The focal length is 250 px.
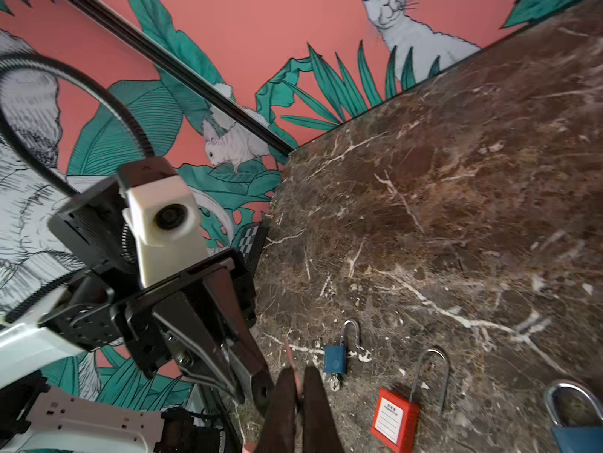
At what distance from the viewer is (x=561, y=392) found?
196mm

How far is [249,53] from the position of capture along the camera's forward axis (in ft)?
2.080

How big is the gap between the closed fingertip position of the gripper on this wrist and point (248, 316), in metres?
0.142

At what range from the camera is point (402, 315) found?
32.6 cm

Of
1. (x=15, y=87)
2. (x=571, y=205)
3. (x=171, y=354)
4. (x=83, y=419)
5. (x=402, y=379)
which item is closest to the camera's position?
(x=171, y=354)

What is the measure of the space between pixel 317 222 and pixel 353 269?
0.587 feet

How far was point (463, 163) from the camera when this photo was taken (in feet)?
1.137

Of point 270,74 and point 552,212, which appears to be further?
point 270,74

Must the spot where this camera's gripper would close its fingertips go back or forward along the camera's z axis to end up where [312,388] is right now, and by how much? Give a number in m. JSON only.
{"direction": "back", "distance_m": 0.018}

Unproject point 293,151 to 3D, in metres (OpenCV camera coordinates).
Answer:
(-0.030, -0.239, 0.887)

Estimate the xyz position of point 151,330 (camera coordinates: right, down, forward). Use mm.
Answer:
(-105, 68, 172)

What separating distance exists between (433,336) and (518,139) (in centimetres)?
23.5

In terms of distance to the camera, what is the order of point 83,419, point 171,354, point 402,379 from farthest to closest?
1. point 83,419
2. point 402,379
3. point 171,354

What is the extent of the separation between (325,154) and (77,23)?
0.704 meters

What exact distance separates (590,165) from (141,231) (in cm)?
37.7

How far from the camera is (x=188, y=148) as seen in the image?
78.5 cm

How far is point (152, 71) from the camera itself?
739 mm

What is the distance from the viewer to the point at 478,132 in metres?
0.349

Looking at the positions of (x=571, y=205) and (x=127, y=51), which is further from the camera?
(x=127, y=51)

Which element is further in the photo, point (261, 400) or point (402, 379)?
point (402, 379)

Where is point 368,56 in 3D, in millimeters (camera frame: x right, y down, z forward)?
(132, -318, 522)

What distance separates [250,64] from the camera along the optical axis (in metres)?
0.664

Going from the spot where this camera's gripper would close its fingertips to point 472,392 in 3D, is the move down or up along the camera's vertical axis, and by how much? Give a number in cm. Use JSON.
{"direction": "down", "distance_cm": 9.4}

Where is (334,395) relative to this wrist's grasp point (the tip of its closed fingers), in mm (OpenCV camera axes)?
(50, 171, 263)

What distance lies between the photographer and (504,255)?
0.871 feet

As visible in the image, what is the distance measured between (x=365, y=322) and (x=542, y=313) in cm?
19.3

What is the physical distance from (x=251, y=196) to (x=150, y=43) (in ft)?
1.606
